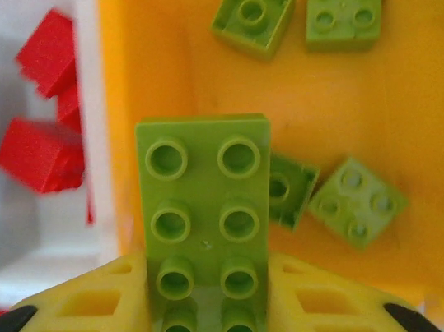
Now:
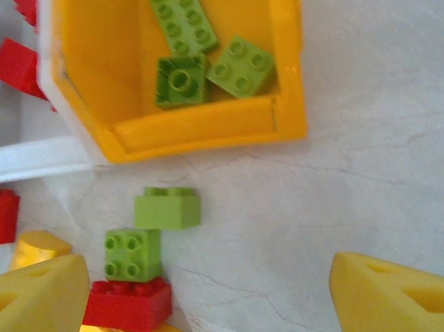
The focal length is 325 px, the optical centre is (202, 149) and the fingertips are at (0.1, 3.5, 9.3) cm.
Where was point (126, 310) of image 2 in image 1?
out of view
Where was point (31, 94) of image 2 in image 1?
[54, 190]
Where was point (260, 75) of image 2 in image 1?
[384, 219]
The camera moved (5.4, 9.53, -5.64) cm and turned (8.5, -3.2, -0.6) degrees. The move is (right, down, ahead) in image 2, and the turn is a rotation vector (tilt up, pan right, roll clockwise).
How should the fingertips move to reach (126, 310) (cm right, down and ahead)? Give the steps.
Match in image 1: out of view, so can't triangulate
Depth ≈ 18.7 cm
Right of the camera = (x - centre x) · depth / focal length = (126 - 202) · 18.7 / 325 = -4.4 cm
Down from the camera = (y - centre y) · depth / focal length = (310 - 149) · 18.7 / 325 = 9.3 cm
From the fingertips = (right, down, depth) - fingertips = (-4.4, 9.3, 18.7) - (0.1, 3.5, 9.3) = (-4.5, 5.8, 9.4) cm
Would the fingertips close on that exact spot? no
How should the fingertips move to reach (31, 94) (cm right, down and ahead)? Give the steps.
Match in image 1: (54, 190)
Lens distortion: small
With the camera's turn undone = (54, 190) rotated by (-8.5, 3.2, 0.6) degrees = (71, 237)
Shift in y = 237 - 94 = 143 px
Pixels from centre = 237 - 149 = 88 px
Depth = (focal length · move down - pixels from centre · move ahead) / shift = (325 · 9.53 - 88 · (-5.64)) / 143 = (3097.25 - (-496.32)) / 143 = 3593.57 / 143 = 25.1 cm
Right of the camera = (x - centre x) · depth / focal length = (31 - 202) · 25.1 / 325 = -13.2 cm
Down from the camera = (y - centre y) · depth / focal length = (94 - 149) · 25.1 / 325 = -4.2 cm
From the fingertips = (right, down, depth) - fingertips = (-13.2, -4.2, 25.1) - (0.1, 3.5, 9.3) = (-13.3, -7.7, 15.8) cm
Would the fingertips close on that exact spot? no
